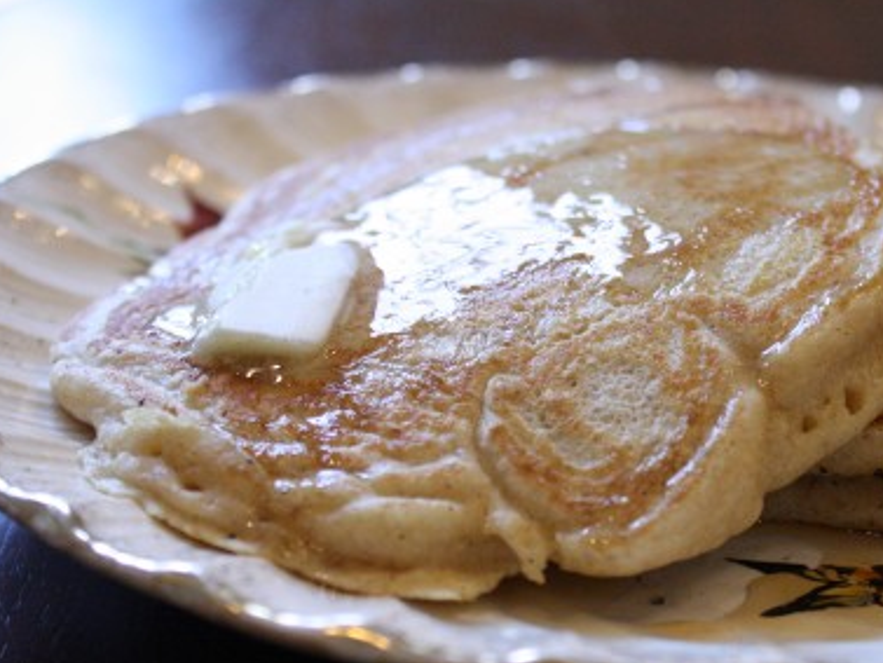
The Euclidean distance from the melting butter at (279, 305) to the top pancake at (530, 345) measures 1.4 inches.
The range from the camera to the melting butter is 11.8 inches.
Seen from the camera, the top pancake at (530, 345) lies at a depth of 11.6 inches.
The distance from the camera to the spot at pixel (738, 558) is 11.9 inches.
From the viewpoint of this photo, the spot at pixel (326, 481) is 11.0 inches away.
